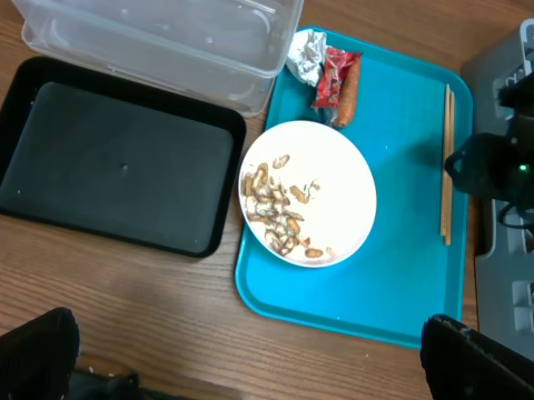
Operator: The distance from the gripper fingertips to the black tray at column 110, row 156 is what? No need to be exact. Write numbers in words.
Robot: forty centimetres
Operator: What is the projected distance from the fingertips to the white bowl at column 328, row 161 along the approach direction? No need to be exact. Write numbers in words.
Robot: thirty-eight centimetres
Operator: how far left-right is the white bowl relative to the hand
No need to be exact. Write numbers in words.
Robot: right by ten centimetres
